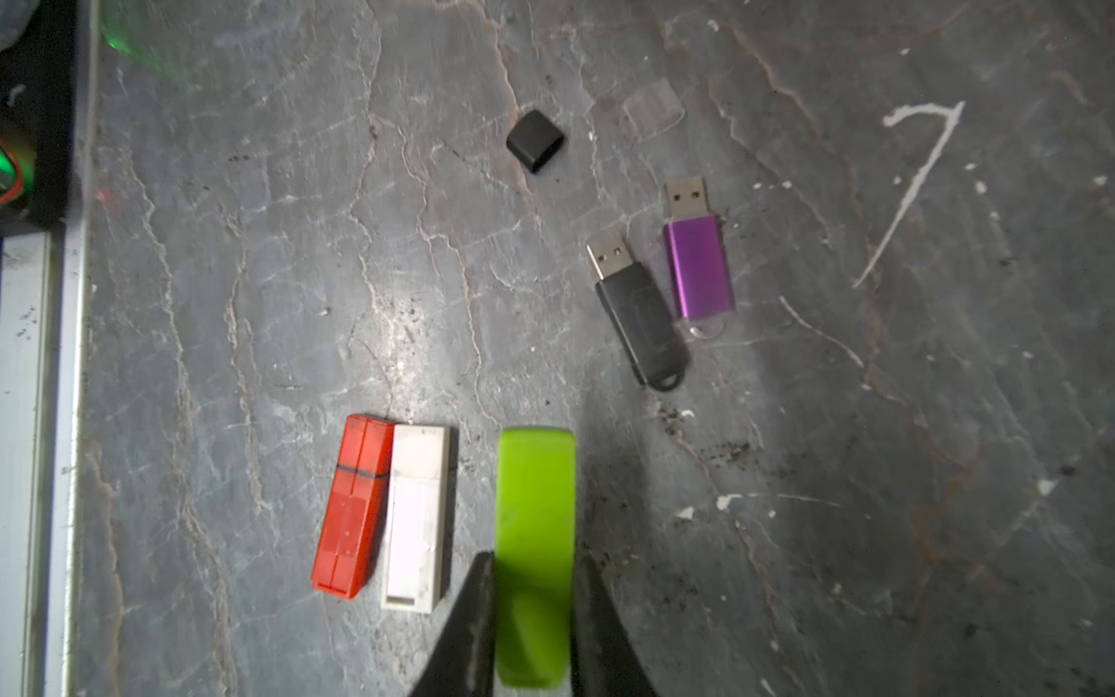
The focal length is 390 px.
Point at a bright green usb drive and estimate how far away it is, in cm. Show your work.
Pixel: (536, 477)
Edge pixels: (495, 556), (573, 558)
Size in pixels = √((573 − 495)² + (558 − 556)²) = 78 px
Real size ≈ 1.8 cm
Distance = focal length × real size ÷ size in pixels = 390 × 1.8 ÷ 78 = 9.0 cm
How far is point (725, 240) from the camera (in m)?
0.138
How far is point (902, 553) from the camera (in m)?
0.123
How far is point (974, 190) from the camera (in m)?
0.132
